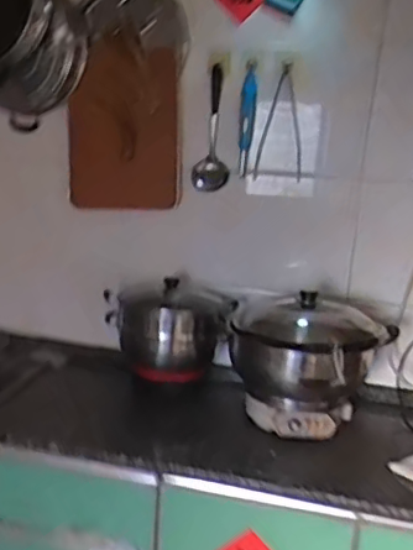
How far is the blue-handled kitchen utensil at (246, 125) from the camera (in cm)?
176.8
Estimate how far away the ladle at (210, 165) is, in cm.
176.6
